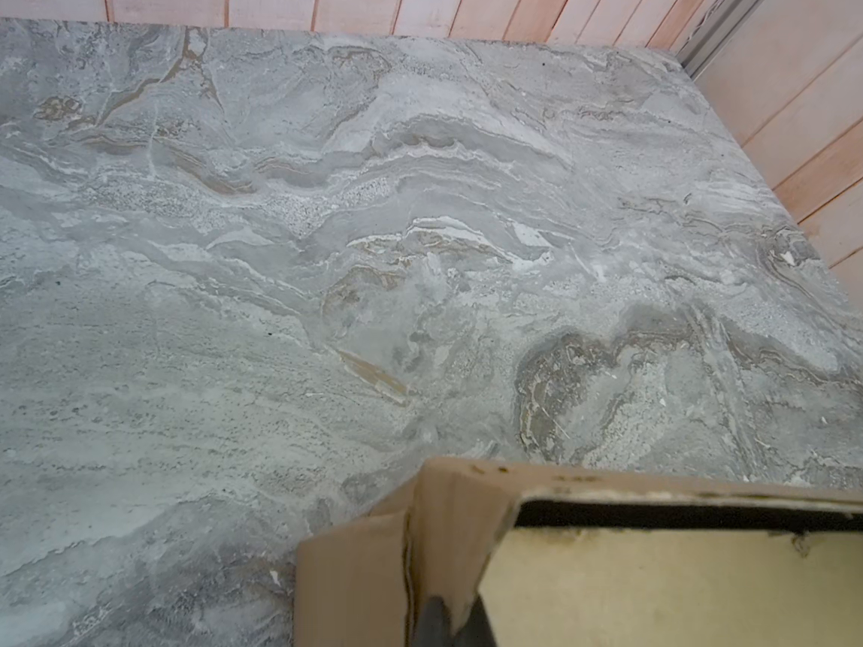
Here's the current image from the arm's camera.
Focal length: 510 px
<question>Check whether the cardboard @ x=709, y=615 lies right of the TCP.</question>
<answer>yes</answer>
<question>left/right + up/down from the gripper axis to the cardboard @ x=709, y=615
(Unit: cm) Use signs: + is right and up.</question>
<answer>(6.9, -3.3)</answer>
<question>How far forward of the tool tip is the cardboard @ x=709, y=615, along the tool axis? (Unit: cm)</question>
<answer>2.5</answer>
